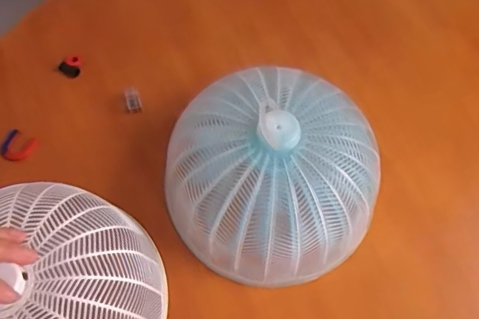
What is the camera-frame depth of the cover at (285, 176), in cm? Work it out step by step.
Edges: (271, 65), (271, 287)
True size across the line of sight ≈ 24.0 cm
Apparent size = 287 - 65 = 222 px
Focal length ≈ 450 px
Depth = focal length × true size / apparent size = 450 × 24.0 / 222 = 48.6 cm
